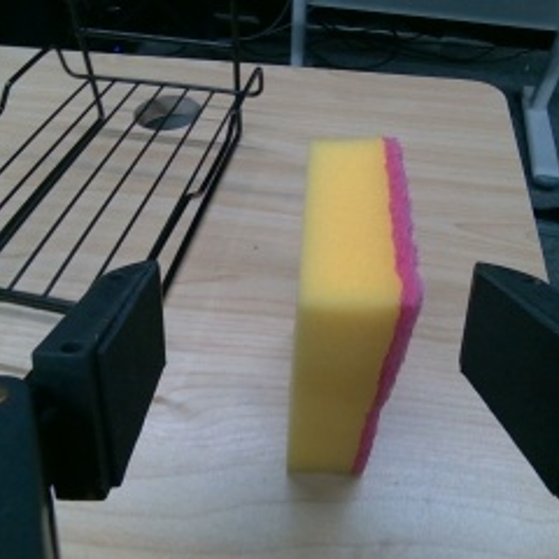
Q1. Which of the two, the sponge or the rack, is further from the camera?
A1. It would be the rack.

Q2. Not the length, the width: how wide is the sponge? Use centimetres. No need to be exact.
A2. 3 centimetres

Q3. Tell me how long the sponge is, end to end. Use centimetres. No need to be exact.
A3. Around 12 centimetres long.

